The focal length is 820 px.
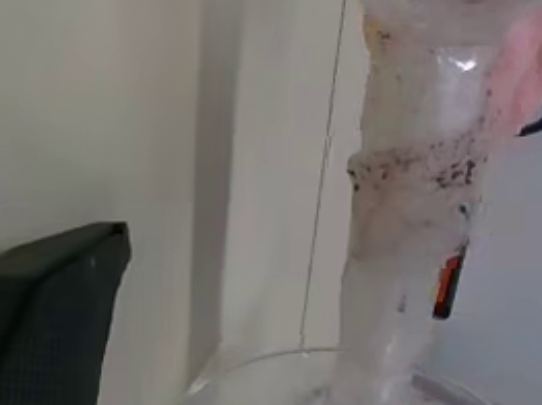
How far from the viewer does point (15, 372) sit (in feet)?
0.233

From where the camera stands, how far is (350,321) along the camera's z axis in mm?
124

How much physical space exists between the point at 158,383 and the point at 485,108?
0.077 meters

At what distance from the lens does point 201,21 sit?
12.5 cm

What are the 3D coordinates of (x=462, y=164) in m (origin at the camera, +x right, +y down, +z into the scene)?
(0.026, -0.005, 0.108)

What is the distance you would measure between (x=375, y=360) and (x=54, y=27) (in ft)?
0.222

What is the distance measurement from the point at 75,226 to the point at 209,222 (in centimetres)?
4.8

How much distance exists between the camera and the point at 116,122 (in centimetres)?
11.1

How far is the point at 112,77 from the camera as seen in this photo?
4.28 inches

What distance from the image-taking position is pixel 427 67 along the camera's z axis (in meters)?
0.101

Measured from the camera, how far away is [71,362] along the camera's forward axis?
8.4 cm

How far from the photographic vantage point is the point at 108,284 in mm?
95

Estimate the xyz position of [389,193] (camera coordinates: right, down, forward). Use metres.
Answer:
(0.016, -0.001, 0.109)

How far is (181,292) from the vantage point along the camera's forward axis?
0.147 metres

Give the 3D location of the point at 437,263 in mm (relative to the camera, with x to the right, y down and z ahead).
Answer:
(24, 9, 115)
